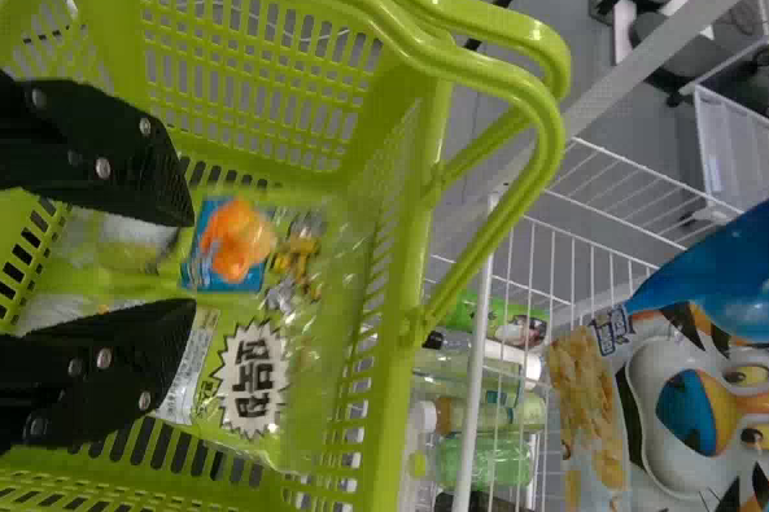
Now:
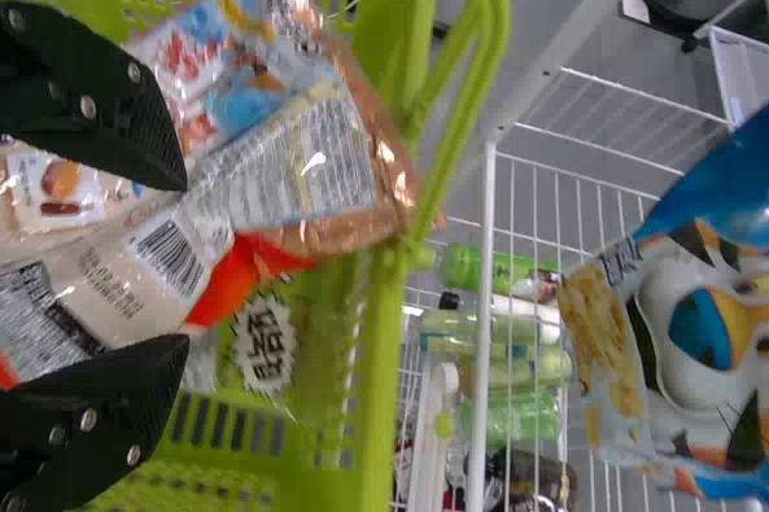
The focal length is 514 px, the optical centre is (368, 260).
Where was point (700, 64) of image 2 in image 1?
[683, 119]
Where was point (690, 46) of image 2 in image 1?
[675, 101]
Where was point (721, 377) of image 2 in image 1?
[705, 462]
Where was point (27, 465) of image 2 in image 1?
on the gripper
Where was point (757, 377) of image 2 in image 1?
[740, 467]
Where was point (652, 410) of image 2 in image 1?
[635, 484]
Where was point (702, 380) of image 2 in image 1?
[686, 462]
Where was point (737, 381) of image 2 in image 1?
[720, 468]
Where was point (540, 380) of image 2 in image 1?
[516, 427]
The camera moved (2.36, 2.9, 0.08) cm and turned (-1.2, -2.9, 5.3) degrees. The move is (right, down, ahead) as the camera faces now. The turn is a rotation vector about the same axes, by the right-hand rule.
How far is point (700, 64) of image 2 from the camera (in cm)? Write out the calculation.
In image 1: (683, 119)
Lens distortion: small
Without the rotation = (683, 119) rotated by (1.2, 2.9, -5.3) degrees = (707, 72)
Shift in y = 72 - 64 = 8 px, too small to triangulate
Depth: about 179.2 cm
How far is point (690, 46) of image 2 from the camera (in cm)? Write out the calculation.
In image 1: (675, 101)
Lens distortion: small
Without the rotation = (675, 101) rotated by (1.2, 2.9, -5.3) degrees = (696, 54)
Shift in y = 54 - 46 = 8 px, too small to triangulate
Depth: about 179.9 cm
